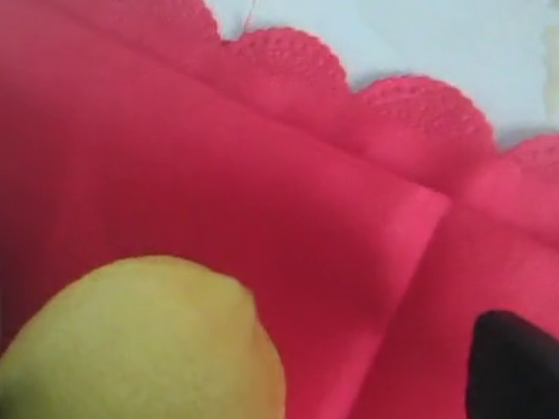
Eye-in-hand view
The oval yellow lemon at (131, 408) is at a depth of 4.5in.
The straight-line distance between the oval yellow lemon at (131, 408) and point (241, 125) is 3.0in.
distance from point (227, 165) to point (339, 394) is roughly 2.3in
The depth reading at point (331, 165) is 6.3in.
